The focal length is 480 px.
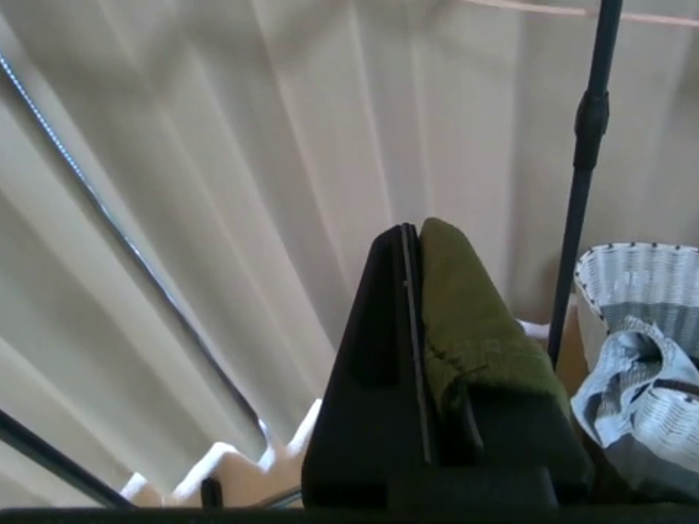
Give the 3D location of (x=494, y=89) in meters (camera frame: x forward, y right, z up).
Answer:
(0.708, 0.219, 0.262)

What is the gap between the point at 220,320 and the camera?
84.3 centimetres

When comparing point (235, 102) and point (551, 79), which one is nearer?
point (235, 102)

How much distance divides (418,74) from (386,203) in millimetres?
197

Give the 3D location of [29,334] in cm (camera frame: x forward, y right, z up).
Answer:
(73.1, -46.8, -10.6)

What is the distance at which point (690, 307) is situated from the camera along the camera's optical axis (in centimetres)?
84.4

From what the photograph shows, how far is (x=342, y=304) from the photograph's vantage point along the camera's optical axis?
3.128ft

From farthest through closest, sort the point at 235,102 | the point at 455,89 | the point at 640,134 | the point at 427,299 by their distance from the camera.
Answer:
the point at 640,134 → the point at 455,89 → the point at 235,102 → the point at 427,299

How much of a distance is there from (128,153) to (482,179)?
1.802 ft

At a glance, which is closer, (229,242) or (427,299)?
(427,299)

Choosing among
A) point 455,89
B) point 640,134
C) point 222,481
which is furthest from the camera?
point 222,481

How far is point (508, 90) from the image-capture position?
70.7cm

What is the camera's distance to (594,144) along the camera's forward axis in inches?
20.71

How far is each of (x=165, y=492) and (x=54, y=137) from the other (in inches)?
34.85

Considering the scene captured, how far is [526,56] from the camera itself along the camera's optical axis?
0.678 metres

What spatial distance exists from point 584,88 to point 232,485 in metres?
1.102

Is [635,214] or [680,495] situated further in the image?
[635,214]

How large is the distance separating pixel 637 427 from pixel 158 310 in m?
0.745

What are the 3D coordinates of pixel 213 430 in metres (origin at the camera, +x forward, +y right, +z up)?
(1.110, -0.309, -0.382)

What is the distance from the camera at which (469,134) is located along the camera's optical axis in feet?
2.513

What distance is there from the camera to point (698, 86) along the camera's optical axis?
2.714ft

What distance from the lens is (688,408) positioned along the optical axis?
23.72 inches

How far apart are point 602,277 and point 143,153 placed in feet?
2.550
